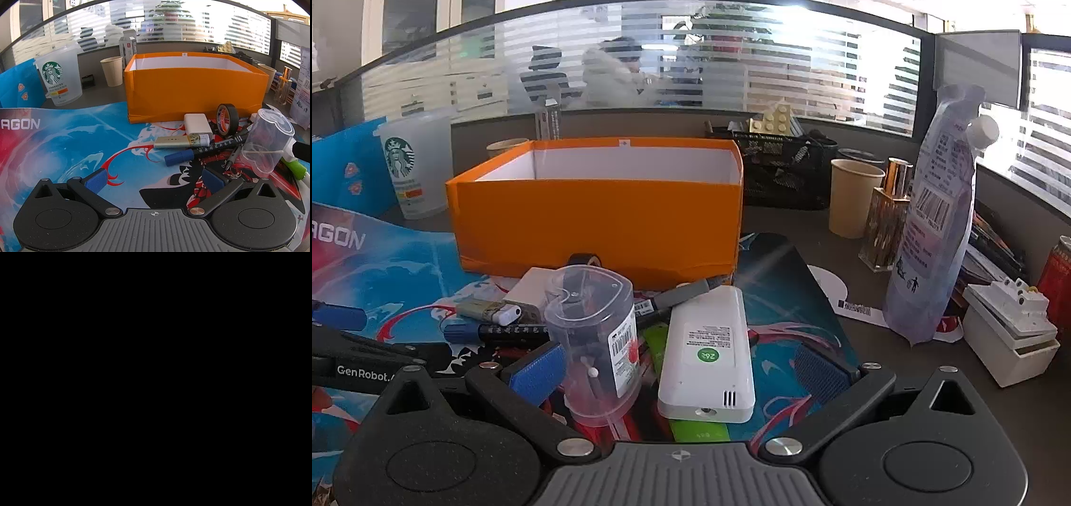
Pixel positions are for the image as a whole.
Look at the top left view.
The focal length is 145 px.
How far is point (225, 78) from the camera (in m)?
0.22
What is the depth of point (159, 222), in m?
0.05
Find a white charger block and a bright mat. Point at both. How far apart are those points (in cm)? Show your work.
White charger block: at (196, 123), depth ≈ 23.2 cm
Bright mat: at (67, 139), depth ≈ 25.0 cm
Gap across the image ≈ 24.4 cm
Depth gap = 25.0 - 23.2 = 1.8 cm
Distance = √(gap across the image² + depth gap²) = √(24.4² + 1.8²) = 24.5 cm
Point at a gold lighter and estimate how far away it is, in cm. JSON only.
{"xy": [175, 142], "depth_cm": 20.8}
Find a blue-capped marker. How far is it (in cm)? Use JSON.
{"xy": [205, 151], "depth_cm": 19.0}
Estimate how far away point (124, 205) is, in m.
0.15
